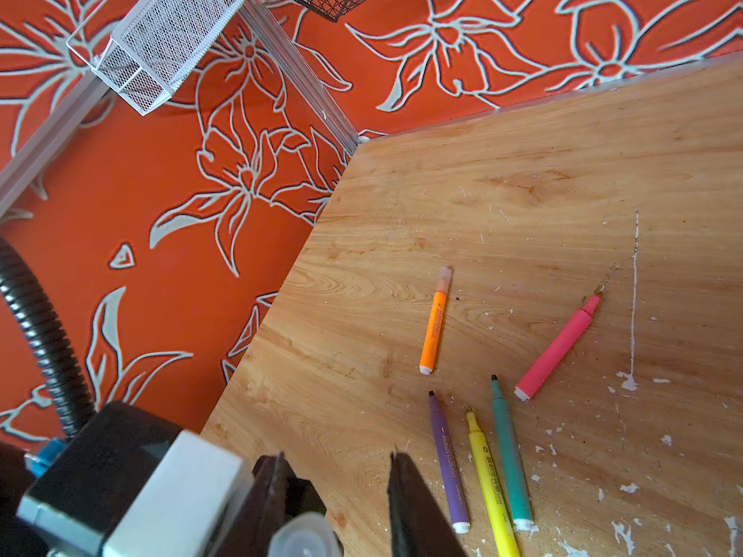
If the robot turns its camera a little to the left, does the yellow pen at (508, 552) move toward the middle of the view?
no
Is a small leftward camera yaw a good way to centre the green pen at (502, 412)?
no
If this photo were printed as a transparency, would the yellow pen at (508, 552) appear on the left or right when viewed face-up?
right
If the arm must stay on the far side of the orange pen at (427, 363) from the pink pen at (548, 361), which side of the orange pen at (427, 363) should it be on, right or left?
left
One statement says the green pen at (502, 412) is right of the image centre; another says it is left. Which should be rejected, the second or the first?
the second
